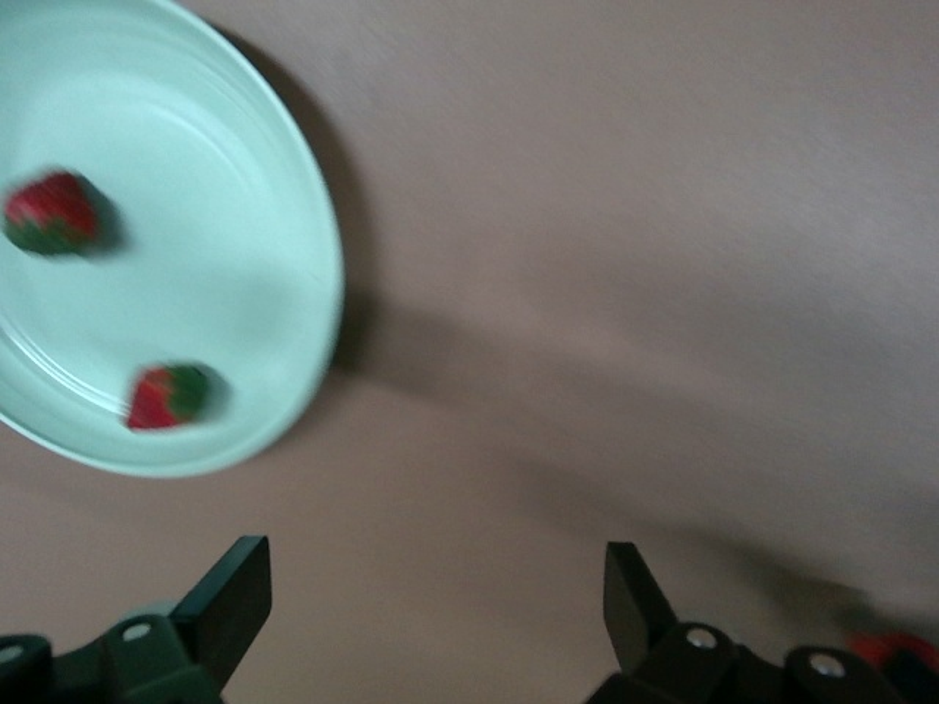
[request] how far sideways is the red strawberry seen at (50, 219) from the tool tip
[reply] left by 15.5 centimeters
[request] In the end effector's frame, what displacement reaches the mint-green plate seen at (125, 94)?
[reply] left by 13.0 centimeters, up by 16.2 centimeters and forward by 7.6 centimeters
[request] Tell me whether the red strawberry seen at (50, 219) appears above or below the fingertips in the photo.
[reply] above
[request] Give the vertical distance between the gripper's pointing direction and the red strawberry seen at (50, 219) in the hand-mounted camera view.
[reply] up by 11.1 centimeters
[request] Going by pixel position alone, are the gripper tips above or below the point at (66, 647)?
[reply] above
